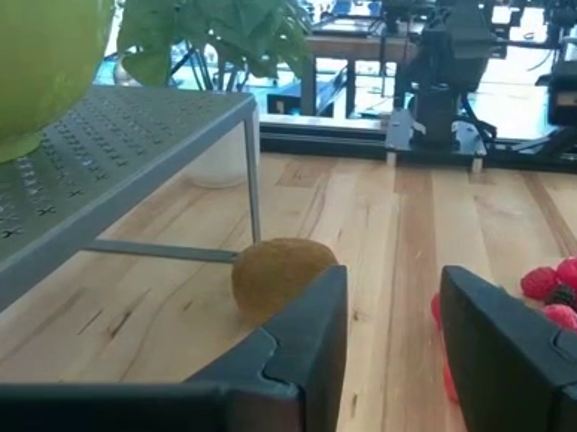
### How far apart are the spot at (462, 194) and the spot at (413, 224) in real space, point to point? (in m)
~0.10m.

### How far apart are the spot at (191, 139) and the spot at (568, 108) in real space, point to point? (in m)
~0.26m.

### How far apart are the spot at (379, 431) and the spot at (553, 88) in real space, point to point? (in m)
~0.25m.

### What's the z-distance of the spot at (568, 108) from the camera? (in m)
~0.32m.

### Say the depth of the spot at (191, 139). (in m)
~0.26m.

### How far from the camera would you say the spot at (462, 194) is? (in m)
~0.51m.

